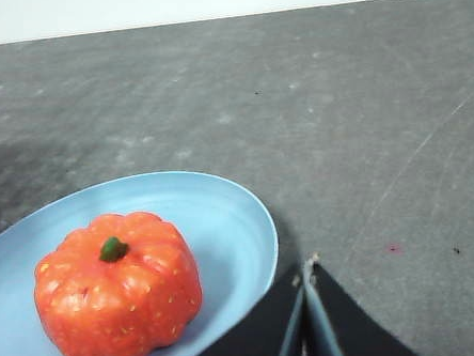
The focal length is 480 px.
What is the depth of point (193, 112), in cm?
49.1
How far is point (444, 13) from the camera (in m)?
0.621
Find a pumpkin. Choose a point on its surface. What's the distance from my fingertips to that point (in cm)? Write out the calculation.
Where the fingertips would meet: at (305, 274), depth ~ 13.4 cm
Pumpkin: at (119, 289), depth ~ 22.3 cm
Forward = object depth - fingertip depth = 22.3 - 13.4 = 8.9 cm
Right of the fingertips ~ -8.6 cm
Down from the fingertips ~ 2.4 cm
Straight-line distance = sqrt(forward**2 + right**2 + down**2) = sqrt(8.9**2 + (-8.6)**2 + 2.4**2) = 12.6 cm
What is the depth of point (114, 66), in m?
0.639
